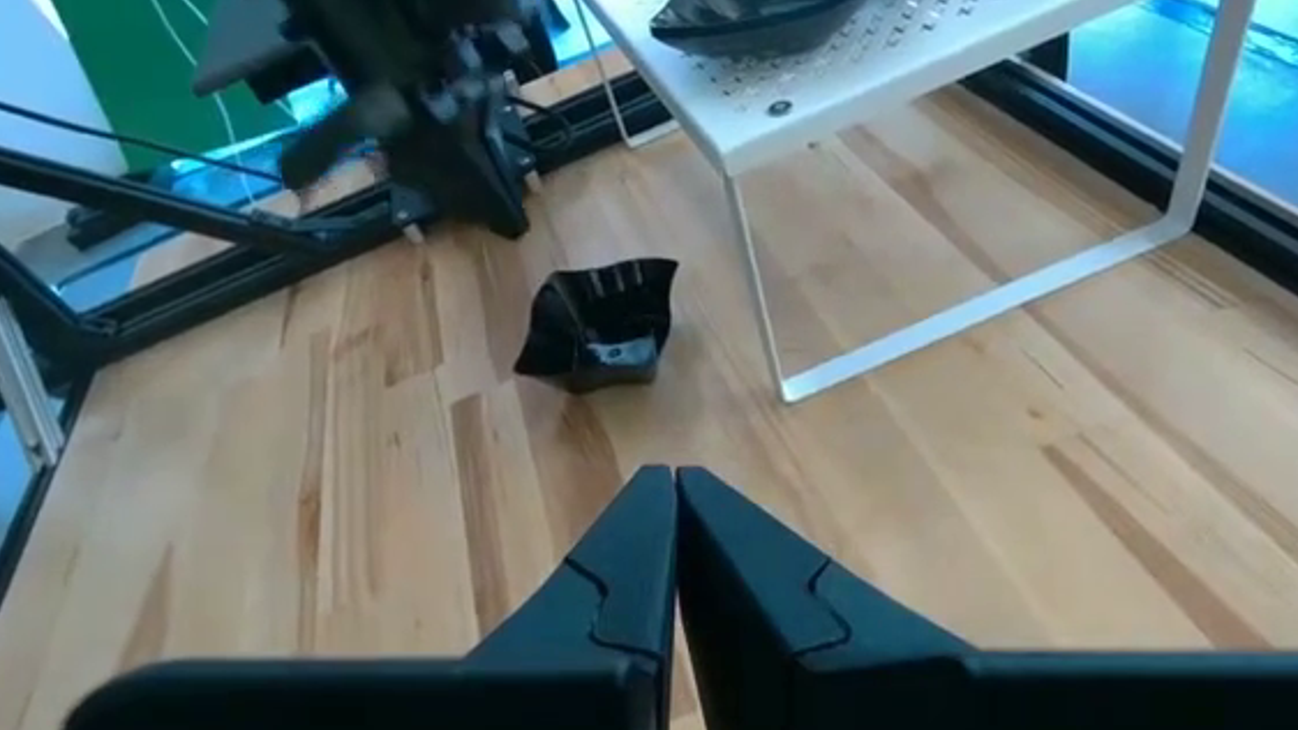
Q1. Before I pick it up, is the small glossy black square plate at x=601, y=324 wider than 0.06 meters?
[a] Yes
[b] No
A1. [a] Yes

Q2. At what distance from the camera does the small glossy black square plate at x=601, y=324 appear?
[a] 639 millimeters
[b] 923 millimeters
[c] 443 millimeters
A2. [c] 443 millimeters

